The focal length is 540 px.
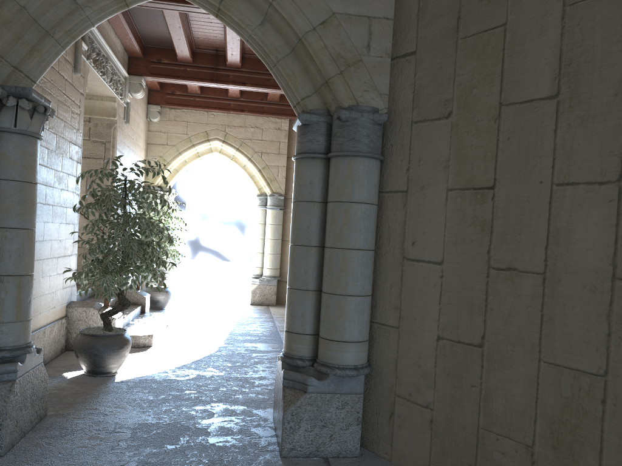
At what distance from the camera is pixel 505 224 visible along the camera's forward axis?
7.26ft

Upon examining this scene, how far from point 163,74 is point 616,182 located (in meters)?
5.84

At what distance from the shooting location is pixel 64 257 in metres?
4.50

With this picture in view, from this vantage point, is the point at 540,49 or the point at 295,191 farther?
the point at 295,191

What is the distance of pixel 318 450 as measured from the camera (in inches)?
106

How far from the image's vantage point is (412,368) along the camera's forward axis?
2.60m

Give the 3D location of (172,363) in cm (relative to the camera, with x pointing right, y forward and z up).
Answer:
(-114, 442, -87)

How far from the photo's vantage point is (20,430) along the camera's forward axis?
2.67 meters

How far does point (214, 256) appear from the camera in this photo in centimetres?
1017

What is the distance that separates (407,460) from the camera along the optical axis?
2605mm

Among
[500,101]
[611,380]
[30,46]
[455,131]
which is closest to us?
[611,380]

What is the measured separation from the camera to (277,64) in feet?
9.11

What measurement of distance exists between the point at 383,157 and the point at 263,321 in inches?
175

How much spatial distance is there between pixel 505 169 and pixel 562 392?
0.90 meters

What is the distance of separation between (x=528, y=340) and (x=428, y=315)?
1.69ft

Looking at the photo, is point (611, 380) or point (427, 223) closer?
point (611, 380)

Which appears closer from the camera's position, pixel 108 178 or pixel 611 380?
pixel 611 380

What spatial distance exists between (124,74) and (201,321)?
304cm

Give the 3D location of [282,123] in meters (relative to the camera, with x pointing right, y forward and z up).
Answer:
(-0.45, 8.39, 2.10)

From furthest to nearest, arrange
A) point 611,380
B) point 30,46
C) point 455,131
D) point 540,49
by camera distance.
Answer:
point 30,46
point 455,131
point 540,49
point 611,380

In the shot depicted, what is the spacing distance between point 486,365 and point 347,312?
0.72 m

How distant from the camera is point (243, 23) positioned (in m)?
2.73

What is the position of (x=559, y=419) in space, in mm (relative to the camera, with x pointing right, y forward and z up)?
(927, 2004, -602)
